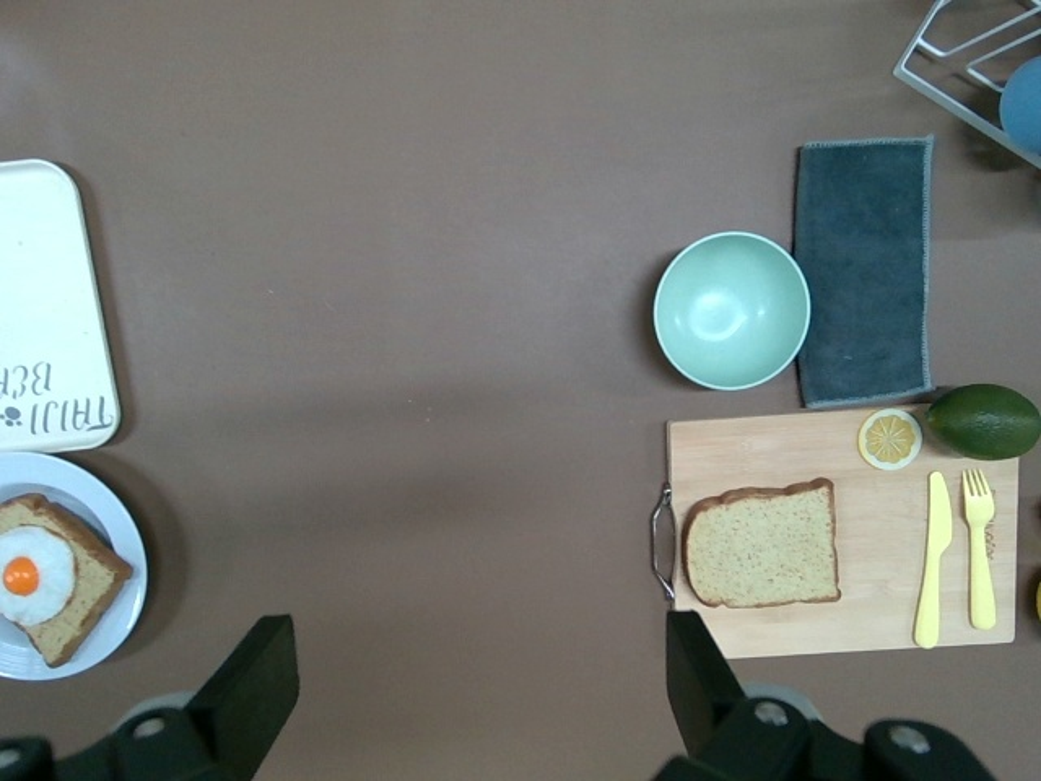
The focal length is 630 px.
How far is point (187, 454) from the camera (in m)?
0.598
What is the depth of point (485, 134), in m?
0.566
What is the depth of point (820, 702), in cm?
62.1
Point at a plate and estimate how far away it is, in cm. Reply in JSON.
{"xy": [26, 472], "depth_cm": 56.9}
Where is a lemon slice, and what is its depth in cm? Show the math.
Position in the image: (890, 435)
Edges: (858, 439), (921, 439)
Size in the image = 921 − 858 = 63 px
Real size ≈ 5.9 cm
Distance = focal length × real size / size in the image = 630 × 5.9 / 63 = 59.0 cm
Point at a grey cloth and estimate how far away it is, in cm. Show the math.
Position in the image: (862, 191)
Edges: (862, 141), (864, 403)
Size in the image = √((864 − 862)² + (403 − 141)²) = 262 px
Real size ≈ 23.8 cm
Distance = focal length × real size / size in the image = 630 × 23.8 / 262 = 57.2 cm
